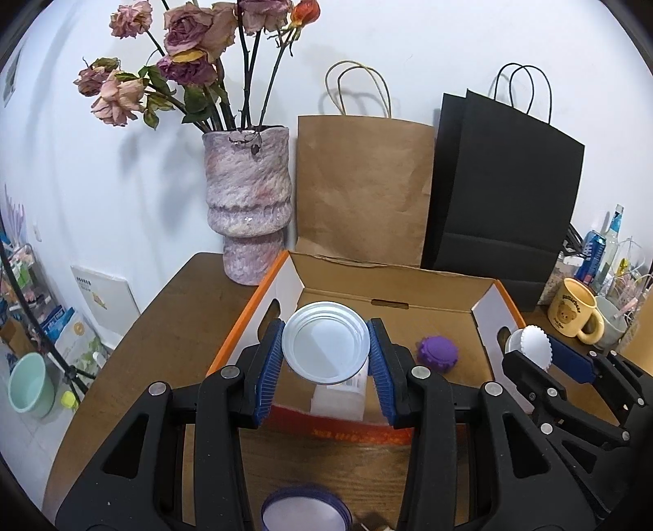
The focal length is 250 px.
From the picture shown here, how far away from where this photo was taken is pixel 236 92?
33.4 cm

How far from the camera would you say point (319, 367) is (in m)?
0.102

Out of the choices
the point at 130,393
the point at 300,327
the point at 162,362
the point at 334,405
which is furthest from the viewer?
the point at 162,362

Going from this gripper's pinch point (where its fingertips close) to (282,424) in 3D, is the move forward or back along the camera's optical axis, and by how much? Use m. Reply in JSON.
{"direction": "forward", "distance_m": 0.051}

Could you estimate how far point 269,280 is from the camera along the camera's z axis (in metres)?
0.293

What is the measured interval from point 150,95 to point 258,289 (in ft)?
0.939

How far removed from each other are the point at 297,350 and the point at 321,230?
0.963 ft

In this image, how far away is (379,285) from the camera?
0.356 meters

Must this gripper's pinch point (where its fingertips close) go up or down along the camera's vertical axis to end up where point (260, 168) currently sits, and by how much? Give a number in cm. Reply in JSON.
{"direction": "up", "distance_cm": 14.7}

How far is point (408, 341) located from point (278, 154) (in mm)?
296

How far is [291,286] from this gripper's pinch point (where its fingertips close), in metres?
0.216

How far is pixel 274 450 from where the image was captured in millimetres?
177

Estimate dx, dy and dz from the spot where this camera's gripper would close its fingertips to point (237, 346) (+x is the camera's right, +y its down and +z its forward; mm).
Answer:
(-79, 45, 80)

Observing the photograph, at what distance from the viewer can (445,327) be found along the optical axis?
1.067 feet

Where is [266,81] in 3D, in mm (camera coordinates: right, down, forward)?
(-94, -287, 324)

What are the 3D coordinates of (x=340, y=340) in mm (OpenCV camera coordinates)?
(7, 36, 108)

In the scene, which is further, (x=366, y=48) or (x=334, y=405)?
(x=366, y=48)

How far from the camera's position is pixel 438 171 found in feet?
1.051

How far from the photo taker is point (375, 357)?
0.093 meters

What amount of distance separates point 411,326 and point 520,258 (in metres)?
0.214

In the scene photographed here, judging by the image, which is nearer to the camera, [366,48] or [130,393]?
[130,393]

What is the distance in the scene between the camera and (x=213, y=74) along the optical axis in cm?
18.9

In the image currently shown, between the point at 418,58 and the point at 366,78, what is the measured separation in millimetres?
95

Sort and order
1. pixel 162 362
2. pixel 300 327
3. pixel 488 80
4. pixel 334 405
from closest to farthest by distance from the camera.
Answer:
pixel 300 327, pixel 334 405, pixel 162 362, pixel 488 80

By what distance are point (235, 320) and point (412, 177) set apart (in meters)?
0.316

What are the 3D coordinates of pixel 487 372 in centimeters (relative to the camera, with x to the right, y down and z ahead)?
(20.9, 14.5, 25.0)

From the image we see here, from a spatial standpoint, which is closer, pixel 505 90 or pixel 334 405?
pixel 334 405
